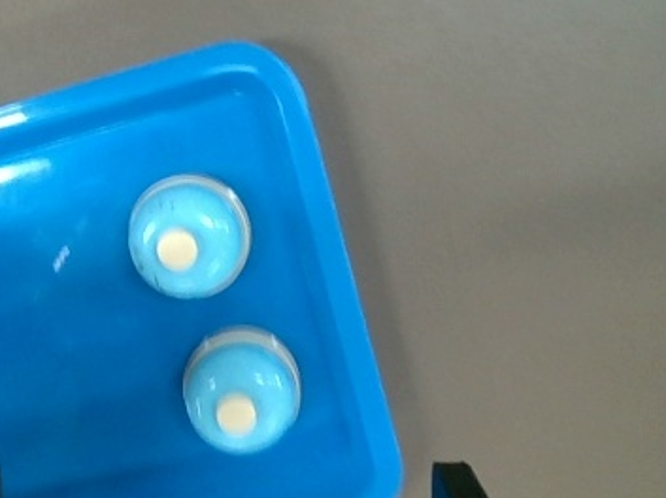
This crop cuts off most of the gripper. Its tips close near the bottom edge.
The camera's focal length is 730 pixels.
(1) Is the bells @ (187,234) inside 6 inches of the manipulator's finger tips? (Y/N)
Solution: N
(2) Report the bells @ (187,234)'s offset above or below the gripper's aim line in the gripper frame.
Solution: up by 1.1 inches
